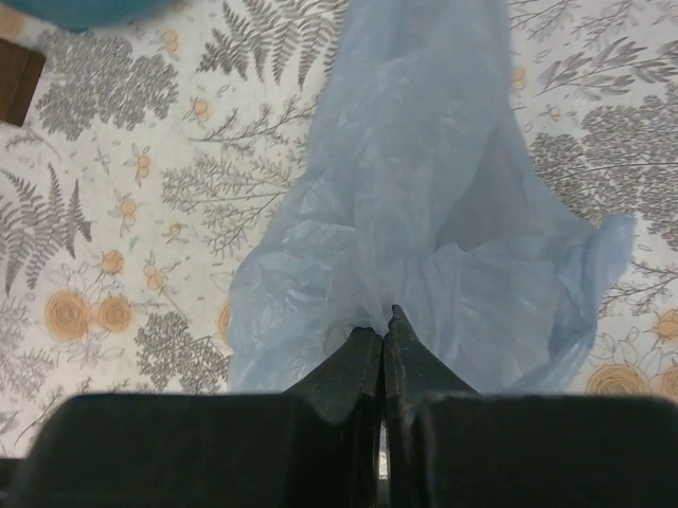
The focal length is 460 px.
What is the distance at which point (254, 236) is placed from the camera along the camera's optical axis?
34.1 cm

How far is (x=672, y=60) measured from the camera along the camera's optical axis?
27.3 centimetres

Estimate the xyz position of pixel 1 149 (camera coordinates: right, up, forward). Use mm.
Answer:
(-268, 83, 394)

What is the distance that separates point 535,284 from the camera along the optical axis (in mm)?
271

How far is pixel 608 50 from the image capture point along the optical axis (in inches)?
11.13

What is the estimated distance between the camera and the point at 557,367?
27.1 centimetres

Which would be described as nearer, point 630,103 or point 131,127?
point 630,103

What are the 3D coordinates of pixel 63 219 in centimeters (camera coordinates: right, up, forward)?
(-21.4, 2.7, 38.0)

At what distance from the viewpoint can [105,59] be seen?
1.221 ft

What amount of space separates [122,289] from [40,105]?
0.162 meters

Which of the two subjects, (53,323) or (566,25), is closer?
(566,25)

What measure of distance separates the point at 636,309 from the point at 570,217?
73mm

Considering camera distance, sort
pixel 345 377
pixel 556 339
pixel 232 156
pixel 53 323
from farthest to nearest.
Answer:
pixel 53 323 → pixel 232 156 → pixel 556 339 → pixel 345 377

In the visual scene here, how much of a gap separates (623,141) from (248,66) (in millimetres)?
266

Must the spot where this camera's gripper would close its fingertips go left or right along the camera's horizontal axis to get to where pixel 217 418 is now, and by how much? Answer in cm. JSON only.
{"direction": "left", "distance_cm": 2.3}

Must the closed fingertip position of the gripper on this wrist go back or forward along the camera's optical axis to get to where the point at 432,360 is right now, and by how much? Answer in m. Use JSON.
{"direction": "back", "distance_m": 0.054}

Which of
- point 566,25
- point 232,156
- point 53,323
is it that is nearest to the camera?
point 566,25

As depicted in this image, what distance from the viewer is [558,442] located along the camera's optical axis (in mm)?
29

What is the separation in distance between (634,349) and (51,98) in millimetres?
467

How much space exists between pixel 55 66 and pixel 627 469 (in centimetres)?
45.8

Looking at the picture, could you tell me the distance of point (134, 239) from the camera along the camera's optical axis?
0.365 m

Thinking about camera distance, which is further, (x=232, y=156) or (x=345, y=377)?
(x=232, y=156)

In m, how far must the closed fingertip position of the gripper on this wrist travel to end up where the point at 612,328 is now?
0.212

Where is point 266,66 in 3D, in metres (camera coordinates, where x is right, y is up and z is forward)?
(-0.052, 0.136, 0.340)

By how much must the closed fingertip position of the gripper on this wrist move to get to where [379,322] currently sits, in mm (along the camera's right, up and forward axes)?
(-4, 1, -24)

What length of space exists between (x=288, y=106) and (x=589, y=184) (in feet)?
0.704

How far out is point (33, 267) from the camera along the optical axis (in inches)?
15.19
